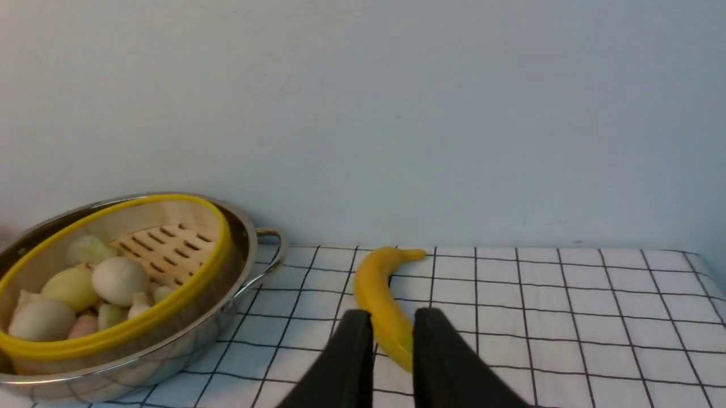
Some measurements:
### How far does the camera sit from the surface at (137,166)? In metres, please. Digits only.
0.602

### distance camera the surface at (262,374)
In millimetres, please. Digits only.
481

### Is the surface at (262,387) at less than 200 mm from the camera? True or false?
false

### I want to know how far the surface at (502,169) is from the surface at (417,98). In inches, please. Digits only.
4.9

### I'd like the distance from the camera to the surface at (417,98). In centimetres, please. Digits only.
53.1

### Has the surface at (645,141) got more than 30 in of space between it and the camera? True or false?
false

